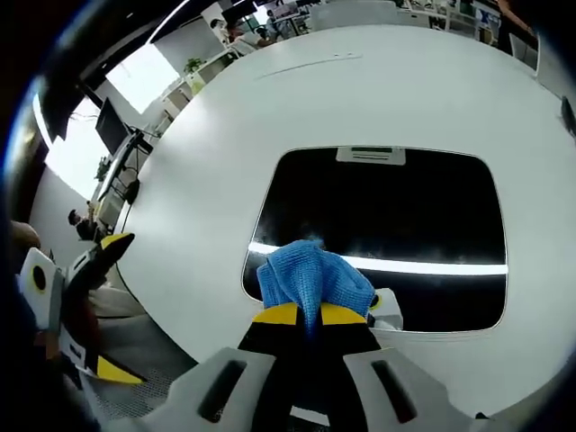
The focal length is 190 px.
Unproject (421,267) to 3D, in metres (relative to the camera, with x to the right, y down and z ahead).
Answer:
(0.089, 0.035, 0.111)

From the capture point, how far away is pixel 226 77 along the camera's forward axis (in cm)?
59.4

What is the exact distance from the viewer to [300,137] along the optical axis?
0.22 meters

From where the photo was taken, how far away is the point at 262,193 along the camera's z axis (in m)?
0.20

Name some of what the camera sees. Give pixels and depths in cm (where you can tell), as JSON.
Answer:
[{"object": "cleaning cloth", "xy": [313, 274], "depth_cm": 10.1}, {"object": "mirror", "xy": [387, 224]}]

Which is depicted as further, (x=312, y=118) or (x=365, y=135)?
(x=312, y=118)

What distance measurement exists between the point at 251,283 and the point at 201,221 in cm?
12.1

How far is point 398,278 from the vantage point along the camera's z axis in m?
0.12

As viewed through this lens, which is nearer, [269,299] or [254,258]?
[269,299]

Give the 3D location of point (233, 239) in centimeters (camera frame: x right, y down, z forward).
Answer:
(-6.8, 2.2, 19.2)

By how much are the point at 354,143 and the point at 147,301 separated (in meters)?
0.37

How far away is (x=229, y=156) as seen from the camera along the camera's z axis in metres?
0.26

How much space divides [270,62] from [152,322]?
74.8 centimetres

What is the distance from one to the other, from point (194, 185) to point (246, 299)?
207 millimetres

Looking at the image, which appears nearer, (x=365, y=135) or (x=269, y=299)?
(x=269, y=299)

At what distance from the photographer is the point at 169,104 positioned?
9.800 feet

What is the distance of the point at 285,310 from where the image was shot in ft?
0.30

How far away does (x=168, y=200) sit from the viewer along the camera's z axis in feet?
0.96
